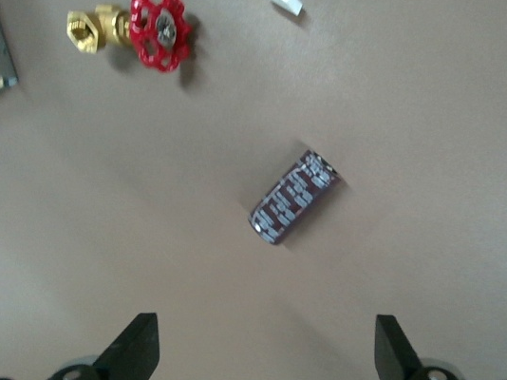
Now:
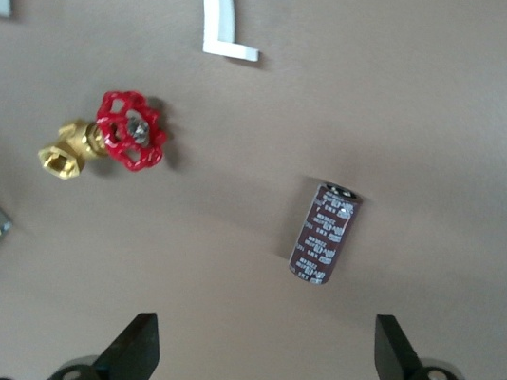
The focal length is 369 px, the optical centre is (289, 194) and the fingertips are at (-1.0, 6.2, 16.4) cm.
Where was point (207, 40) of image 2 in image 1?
out of view
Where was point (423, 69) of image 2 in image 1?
[445, 82]
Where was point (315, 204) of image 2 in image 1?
[296, 164]
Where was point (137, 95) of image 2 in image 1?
[178, 2]
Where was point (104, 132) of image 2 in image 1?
[134, 13]
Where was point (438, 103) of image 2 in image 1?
[446, 118]
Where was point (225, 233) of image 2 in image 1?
[204, 165]
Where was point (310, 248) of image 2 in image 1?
[274, 203]
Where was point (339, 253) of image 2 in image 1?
[301, 220]
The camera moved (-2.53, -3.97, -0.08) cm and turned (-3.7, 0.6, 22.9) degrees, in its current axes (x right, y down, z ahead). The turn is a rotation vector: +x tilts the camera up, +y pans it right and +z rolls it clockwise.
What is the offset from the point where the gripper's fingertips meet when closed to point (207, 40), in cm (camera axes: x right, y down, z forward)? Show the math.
In image 1: out of view, so can't triangulate
Depth: about 21.3 cm
Right of the camera = (x - centre x) * depth / focal length = (207 - 289) * 21.3 / 369 = -4.7 cm
Down from the camera = (y - centre y) * depth / focal length = (40 - 194) * 21.3 / 369 = -8.9 cm
From the fingertips = (right, down, depth) - fingertips = (-4.7, -8.9, 21.3) - (-1.0, 6.2, 16.4) = (-3.7, -15.1, 4.9) cm
Between the fingers? no
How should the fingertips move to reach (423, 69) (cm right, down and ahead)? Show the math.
In image 1: (445, 82)
Lens distortion: small
With the camera's turn undone = (445, 82) rotated by (3.7, -0.6, -22.9) degrees = (383, 4)
Disparity in y = 4 - 69 = -65 px
Pixels from centre = 4 - 194 = -190 px
Depth = (focal length * move down - pixels from centre * move ahead) / disparity = (369 * (-3.97) - (-190) * (-0.08)) / (-65) = (-1464.93 - 15.2) / (-65) = -1480.13 / (-65) = 22.8 cm
Right of the camera = (x - centre x) * depth / focal length = (423 - 289) * 22.8 / 369 = 8.3 cm
Down from the camera = (y - centre y) * depth / focal length = (69 - 194) * 22.8 / 369 = -7.7 cm
From the fingertips = (right, down, depth) - fingertips = (8.3, -7.7, 22.8) - (-1.0, 6.2, 16.4) = (9.3, -13.9, 6.4) cm
Between the fingers? no
